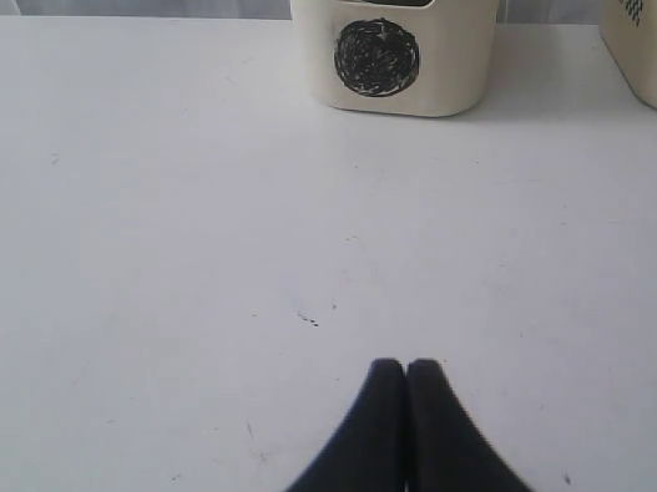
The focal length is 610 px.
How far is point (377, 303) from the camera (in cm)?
33.9
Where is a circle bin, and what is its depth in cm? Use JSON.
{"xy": [397, 40], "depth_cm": 45.2}
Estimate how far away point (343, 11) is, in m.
0.440
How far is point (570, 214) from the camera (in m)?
0.409
